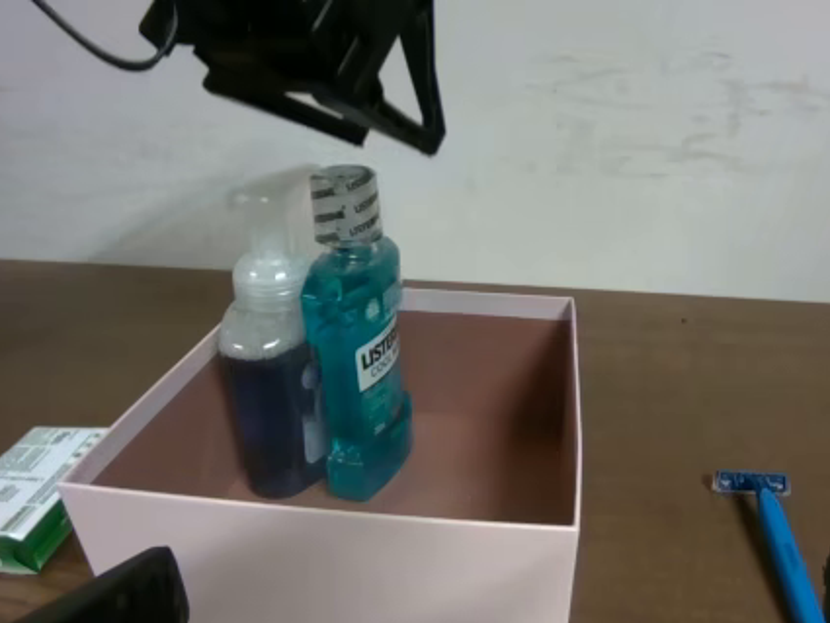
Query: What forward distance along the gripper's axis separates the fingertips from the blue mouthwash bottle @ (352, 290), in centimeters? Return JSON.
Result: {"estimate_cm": 21.4}
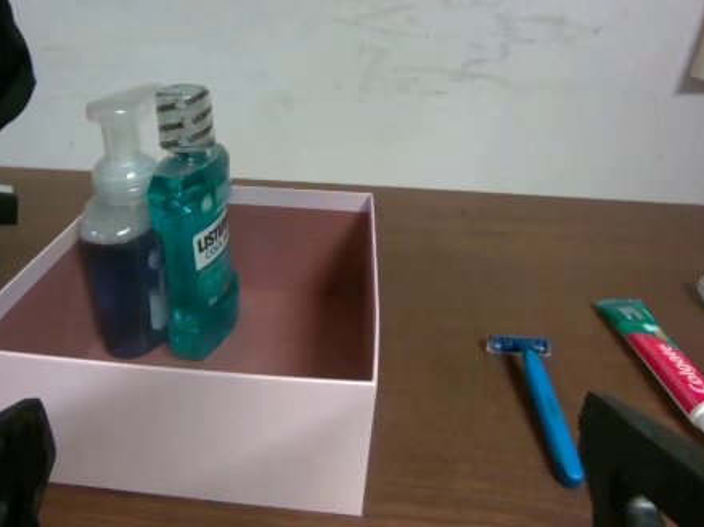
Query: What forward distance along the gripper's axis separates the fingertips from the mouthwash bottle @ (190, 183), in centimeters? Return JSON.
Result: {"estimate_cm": 21.4}
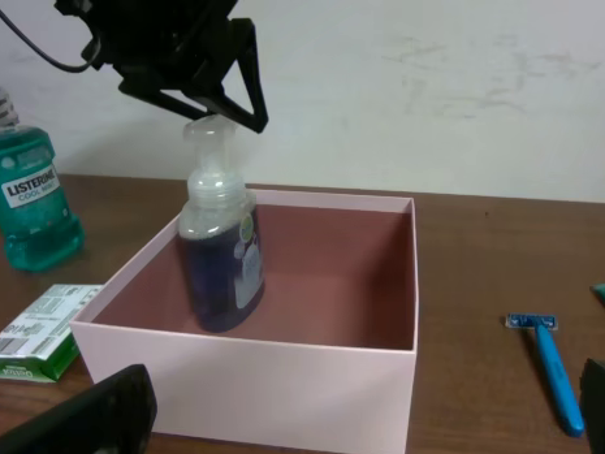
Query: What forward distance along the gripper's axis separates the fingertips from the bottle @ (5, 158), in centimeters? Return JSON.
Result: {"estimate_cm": 30.5}
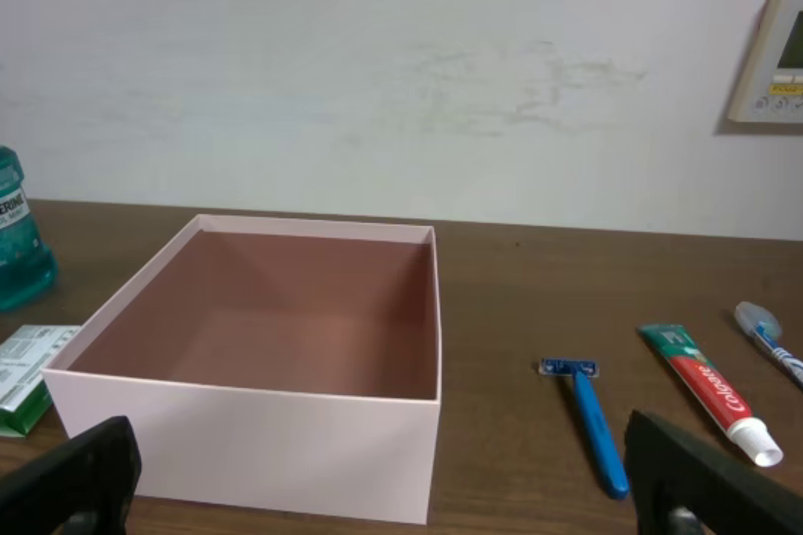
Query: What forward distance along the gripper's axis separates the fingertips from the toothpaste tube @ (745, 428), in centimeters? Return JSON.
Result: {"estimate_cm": 16.0}
